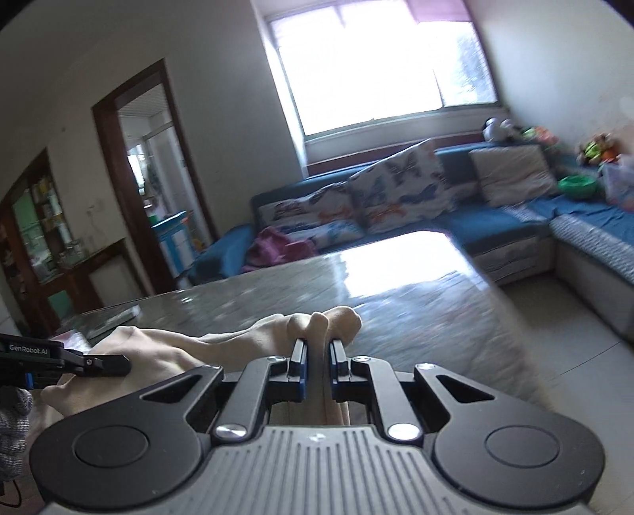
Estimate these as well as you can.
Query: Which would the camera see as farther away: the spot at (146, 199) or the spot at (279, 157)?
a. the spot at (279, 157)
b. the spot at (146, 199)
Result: b
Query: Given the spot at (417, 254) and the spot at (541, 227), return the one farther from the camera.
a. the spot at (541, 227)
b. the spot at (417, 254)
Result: a
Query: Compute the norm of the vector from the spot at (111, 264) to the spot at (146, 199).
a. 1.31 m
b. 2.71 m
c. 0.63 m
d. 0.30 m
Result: a
